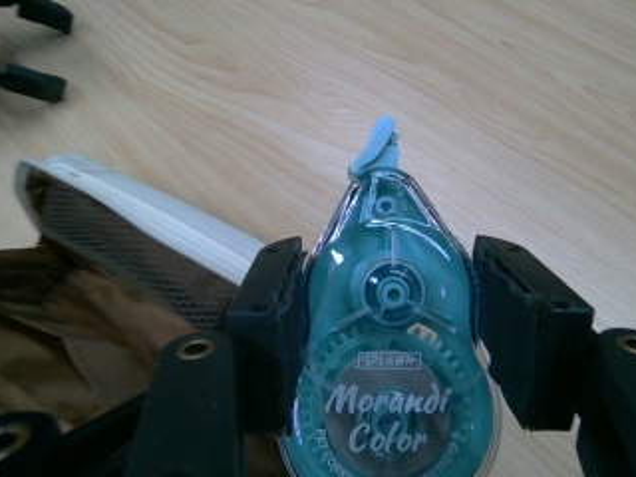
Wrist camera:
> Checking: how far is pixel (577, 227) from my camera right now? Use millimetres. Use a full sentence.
The estimated depth of pixel (577, 227) from the camera is 269 millimetres.
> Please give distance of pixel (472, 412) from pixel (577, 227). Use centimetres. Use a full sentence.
Taking depth into account, pixel (472, 412) and pixel (577, 227) are 23.6 centimetres apart.
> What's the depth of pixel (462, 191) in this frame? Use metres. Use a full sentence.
Pixel (462, 191) appears at a camera distance of 0.293 metres.
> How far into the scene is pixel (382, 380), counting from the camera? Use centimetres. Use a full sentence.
Seen from the camera, pixel (382, 380) lies at a depth of 8.5 centimetres.
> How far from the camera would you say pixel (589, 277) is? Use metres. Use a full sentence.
Along the camera's viewing axis, pixel (589, 277) is 0.255 metres out.
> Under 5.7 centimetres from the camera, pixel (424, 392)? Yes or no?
no
